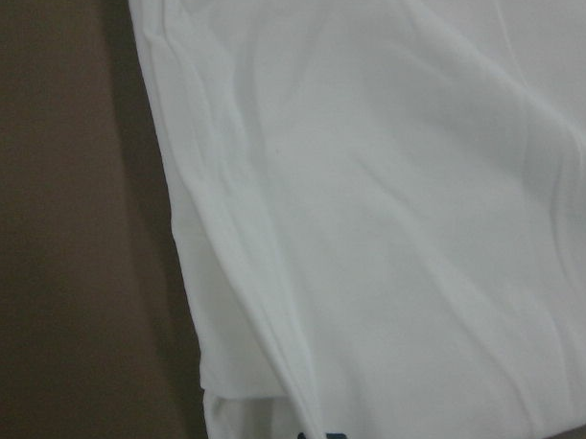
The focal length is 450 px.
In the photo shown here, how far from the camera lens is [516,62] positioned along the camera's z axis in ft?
0.704

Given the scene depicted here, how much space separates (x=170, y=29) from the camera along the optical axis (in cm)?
18.0

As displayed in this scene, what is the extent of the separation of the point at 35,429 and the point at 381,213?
0.156 metres

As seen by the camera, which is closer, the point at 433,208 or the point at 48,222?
the point at 48,222

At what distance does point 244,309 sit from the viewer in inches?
6.57

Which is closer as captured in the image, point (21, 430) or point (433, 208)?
point (21, 430)

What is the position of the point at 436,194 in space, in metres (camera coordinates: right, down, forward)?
(0.064, -0.011, 0.200)

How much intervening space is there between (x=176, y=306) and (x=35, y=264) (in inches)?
2.12

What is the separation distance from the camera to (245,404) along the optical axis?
16.5 cm

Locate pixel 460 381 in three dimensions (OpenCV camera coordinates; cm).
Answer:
(7.1, 6.9, 18.9)

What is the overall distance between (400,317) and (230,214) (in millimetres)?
84

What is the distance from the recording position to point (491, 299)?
19.9 centimetres

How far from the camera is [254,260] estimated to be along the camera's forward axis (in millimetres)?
173

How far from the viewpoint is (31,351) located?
16.0 centimetres

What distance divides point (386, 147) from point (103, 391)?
152 mm

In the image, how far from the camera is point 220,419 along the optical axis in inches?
6.51

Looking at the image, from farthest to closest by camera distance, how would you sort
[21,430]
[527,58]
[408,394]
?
[527,58] > [408,394] > [21,430]

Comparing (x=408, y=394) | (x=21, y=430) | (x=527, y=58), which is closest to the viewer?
(x=21, y=430)

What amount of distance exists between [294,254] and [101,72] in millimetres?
105

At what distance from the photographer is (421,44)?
0.667ft

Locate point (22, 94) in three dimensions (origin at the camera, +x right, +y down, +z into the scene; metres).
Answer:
(-0.103, -0.048, 0.170)

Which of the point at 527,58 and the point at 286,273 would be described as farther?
the point at 527,58

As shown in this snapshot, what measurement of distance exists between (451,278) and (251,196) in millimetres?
94
